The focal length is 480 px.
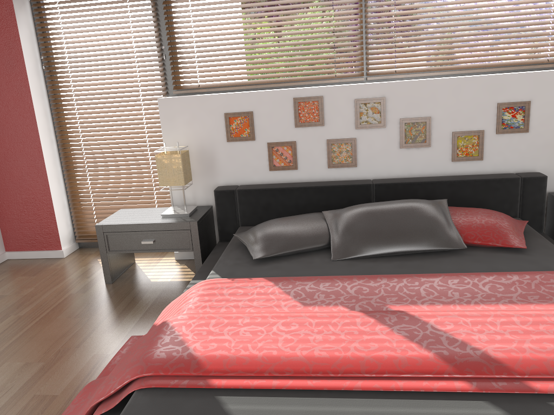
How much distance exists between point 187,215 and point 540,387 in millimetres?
2324

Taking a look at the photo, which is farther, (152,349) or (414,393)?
(152,349)

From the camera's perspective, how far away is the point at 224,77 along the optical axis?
359 cm

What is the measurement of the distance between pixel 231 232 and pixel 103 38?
1752 mm

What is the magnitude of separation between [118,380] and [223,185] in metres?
1.95

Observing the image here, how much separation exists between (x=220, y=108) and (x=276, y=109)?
388 millimetres

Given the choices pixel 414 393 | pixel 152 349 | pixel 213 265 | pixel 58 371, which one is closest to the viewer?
pixel 414 393

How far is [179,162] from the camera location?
10.3ft

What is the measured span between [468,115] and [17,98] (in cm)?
322

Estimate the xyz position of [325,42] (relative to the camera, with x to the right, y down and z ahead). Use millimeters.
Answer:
(340, -1162, 3373)

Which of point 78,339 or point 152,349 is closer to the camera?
point 152,349

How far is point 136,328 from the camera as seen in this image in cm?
265

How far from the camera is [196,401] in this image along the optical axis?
4.97 ft

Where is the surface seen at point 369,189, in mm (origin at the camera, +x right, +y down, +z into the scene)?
(607, -119, 3155)

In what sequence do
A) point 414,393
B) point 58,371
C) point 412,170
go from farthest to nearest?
point 412,170
point 58,371
point 414,393

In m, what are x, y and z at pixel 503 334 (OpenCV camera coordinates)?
(0.79, 0.44, 1.67)

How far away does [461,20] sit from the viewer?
3299 millimetres

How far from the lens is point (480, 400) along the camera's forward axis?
142 centimetres

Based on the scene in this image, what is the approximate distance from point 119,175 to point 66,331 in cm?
149

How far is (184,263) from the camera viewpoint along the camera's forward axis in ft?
11.6

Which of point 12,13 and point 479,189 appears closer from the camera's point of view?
point 479,189

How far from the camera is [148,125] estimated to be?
12.2 feet

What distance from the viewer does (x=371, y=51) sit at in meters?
3.38
